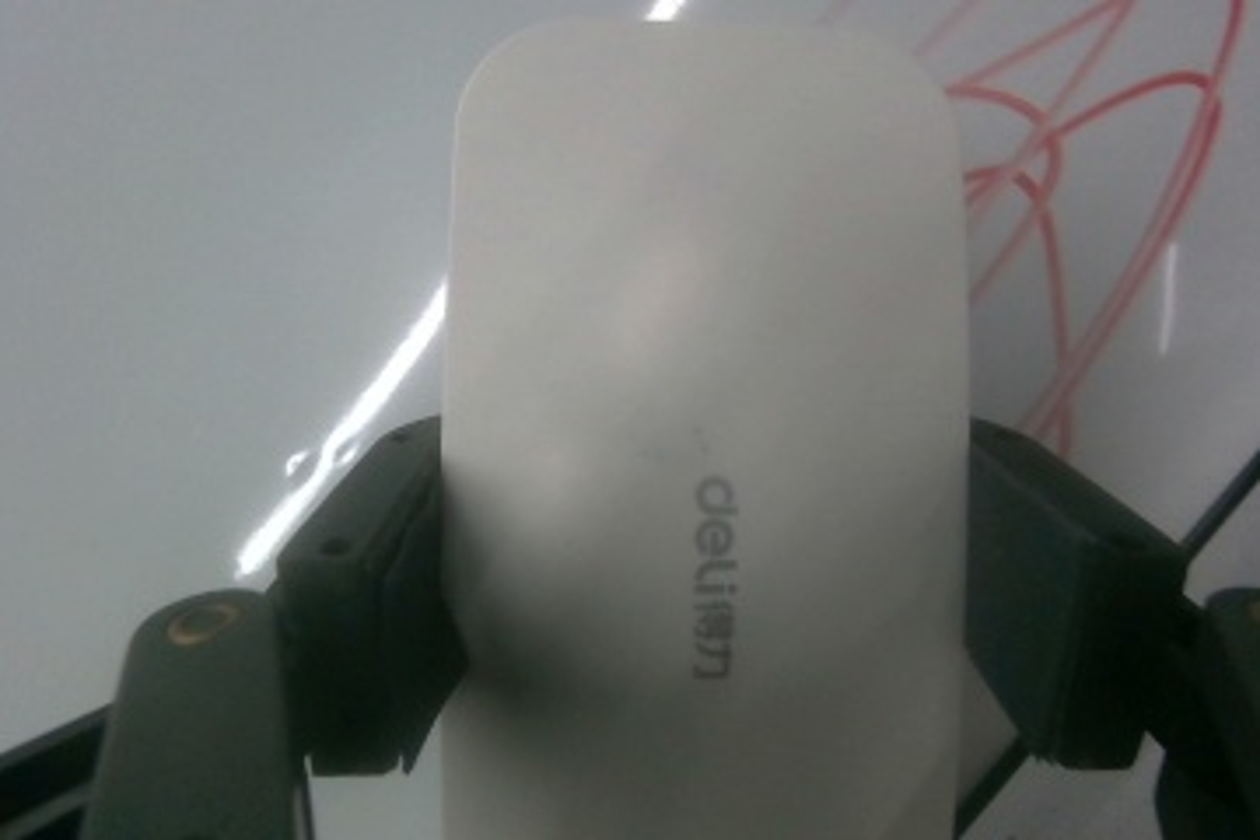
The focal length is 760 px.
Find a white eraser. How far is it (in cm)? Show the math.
Pixel: (708, 397)
Edge pixels: (446, 432), (967, 432)
Apparent size = 967 - 446 = 521 px
Physical size ≈ 5.5 cm
Distance = focal length · physical size / apparent size = 760 · 5.5 / 521 = 8.0 cm
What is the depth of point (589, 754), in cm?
7.8
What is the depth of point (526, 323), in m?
0.08
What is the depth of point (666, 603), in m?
0.08
